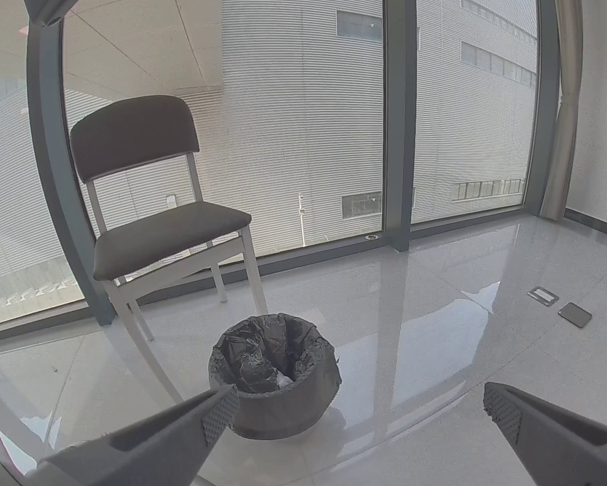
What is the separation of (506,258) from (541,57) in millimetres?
1726

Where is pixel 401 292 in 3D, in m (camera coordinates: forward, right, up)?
(0.987, 0.391, -0.200)

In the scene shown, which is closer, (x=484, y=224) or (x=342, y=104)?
(x=342, y=104)

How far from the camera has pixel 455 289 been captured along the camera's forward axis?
0.946 meters

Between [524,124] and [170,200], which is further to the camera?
[524,124]

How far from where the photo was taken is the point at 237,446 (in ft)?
1.709

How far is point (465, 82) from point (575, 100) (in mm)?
1034

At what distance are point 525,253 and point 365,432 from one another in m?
1.321

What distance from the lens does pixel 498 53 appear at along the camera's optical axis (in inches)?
45.97

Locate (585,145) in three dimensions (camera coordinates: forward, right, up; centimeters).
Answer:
(122.9, 216.5, 84.3)

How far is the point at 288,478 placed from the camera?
43.8cm

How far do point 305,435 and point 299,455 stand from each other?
5.2cm

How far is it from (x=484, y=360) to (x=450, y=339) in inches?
5.30

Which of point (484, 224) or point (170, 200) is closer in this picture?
point (170, 200)

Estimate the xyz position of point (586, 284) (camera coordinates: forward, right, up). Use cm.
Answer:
(77.5, 134.7, -18.5)

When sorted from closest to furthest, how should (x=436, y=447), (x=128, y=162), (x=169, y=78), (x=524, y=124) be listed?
(x=436, y=447), (x=128, y=162), (x=169, y=78), (x=524, y=124)

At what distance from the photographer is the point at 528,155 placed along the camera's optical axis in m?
1.558

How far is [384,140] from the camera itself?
123.0 centimetres

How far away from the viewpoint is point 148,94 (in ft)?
2.952

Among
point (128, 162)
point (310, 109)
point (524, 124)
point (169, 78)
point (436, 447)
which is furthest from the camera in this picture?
point (524, 124)

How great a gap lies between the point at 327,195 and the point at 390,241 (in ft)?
1.410

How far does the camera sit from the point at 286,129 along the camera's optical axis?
3.613 feet

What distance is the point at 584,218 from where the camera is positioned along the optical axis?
1.356 meters
